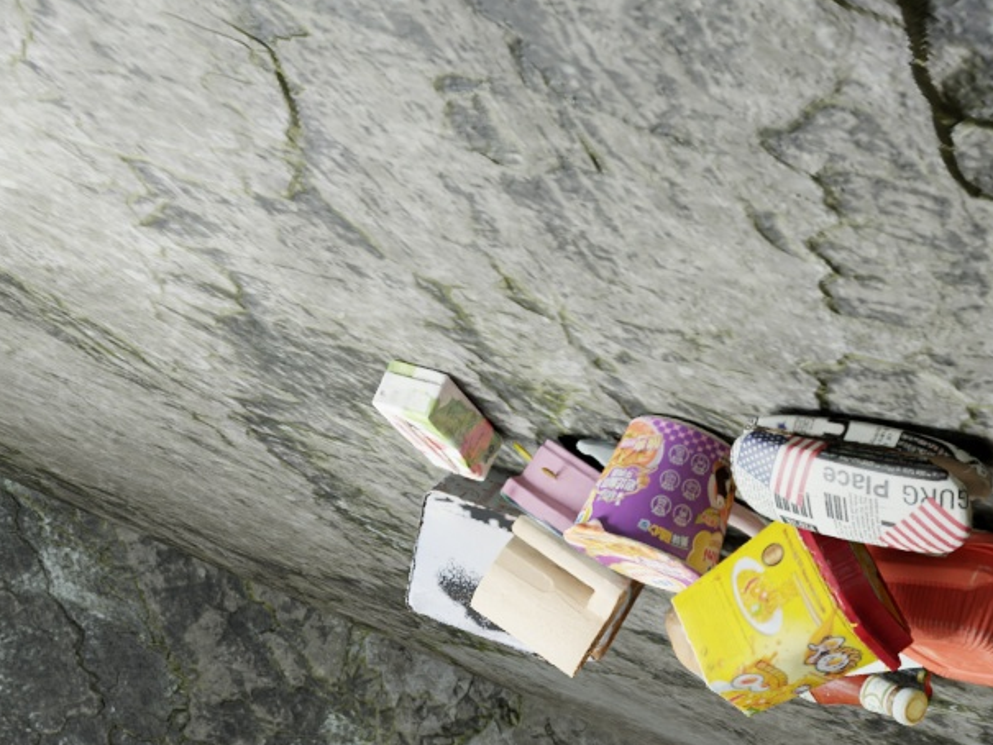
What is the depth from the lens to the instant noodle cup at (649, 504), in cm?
104.6
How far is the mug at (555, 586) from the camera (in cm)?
122.8
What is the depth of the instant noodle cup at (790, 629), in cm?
99.3
